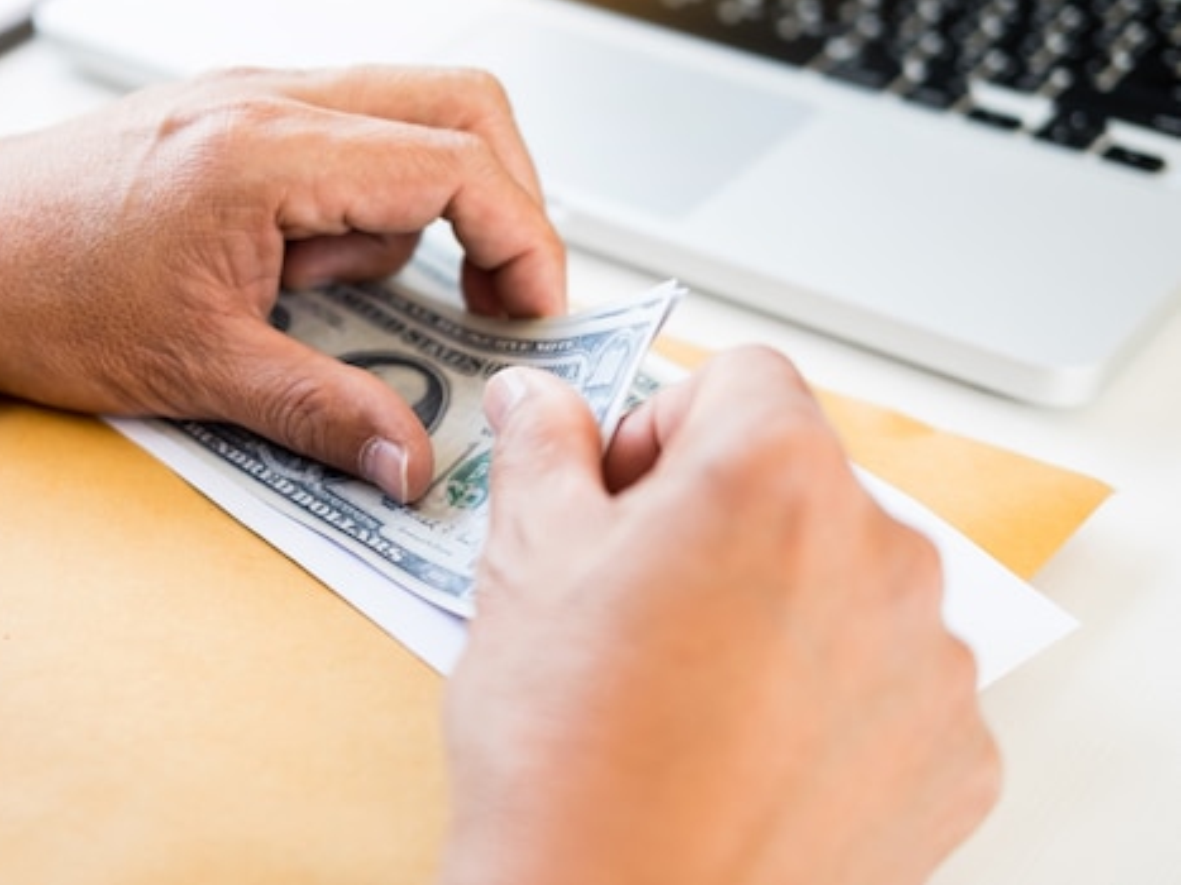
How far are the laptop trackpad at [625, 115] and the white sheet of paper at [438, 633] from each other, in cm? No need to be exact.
My estimate is 21 centimetres.
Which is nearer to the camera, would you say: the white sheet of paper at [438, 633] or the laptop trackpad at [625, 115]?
the white sheet of paper
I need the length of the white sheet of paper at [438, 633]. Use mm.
That's around 217 millimetres.
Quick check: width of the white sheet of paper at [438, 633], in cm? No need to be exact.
Just about 10 centimetres.
